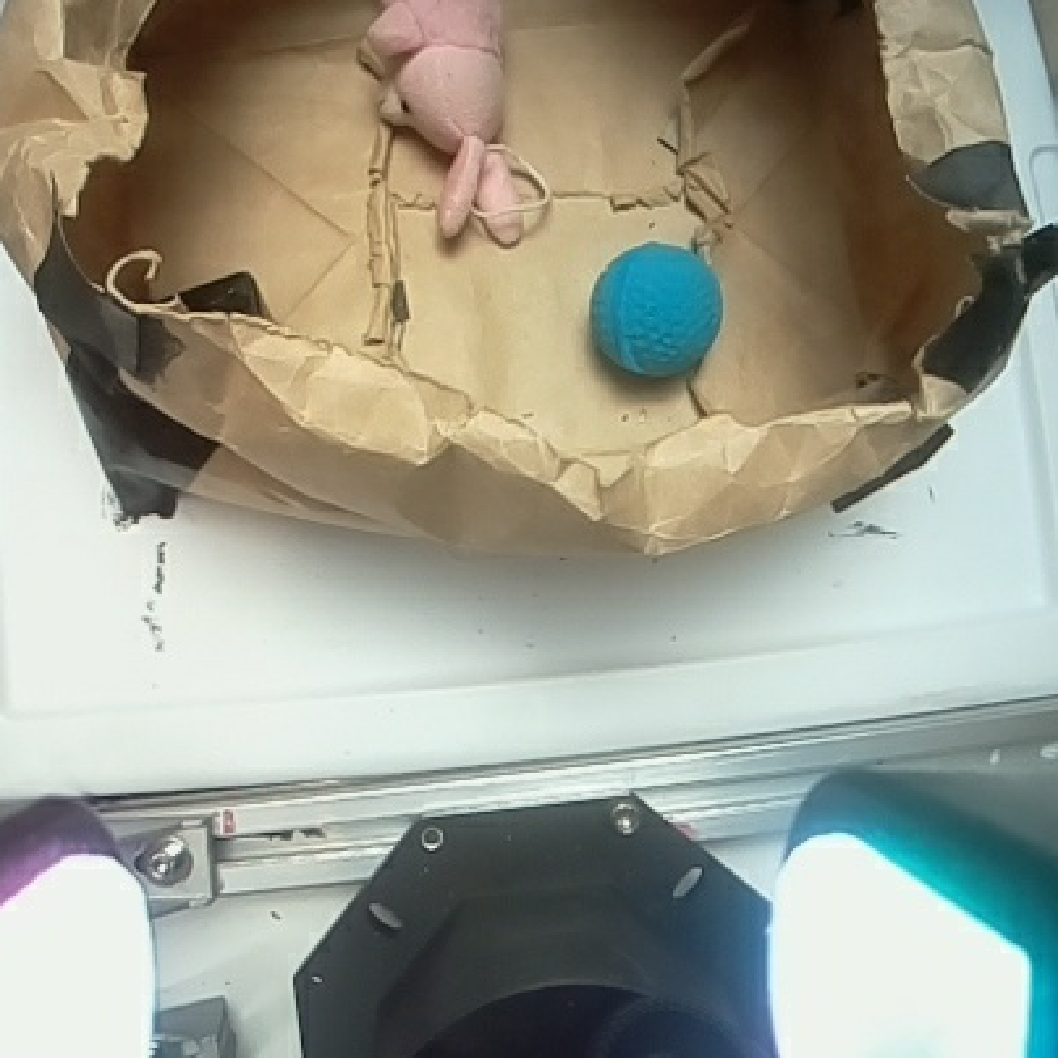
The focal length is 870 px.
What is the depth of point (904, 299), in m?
0.275
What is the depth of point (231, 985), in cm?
28.2
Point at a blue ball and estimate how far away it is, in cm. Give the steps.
Pixel: (653, 310)
Edges: (656, 242), (656, 378)
Span in pixels = 378 − 242 = 136 px
Real span ≈ 4.3 cm
Distance from the camera = focal length × real span ÷ span in pixels = 870 × 4.3 ÷ 136 = 27.5 cm
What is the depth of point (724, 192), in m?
0.296
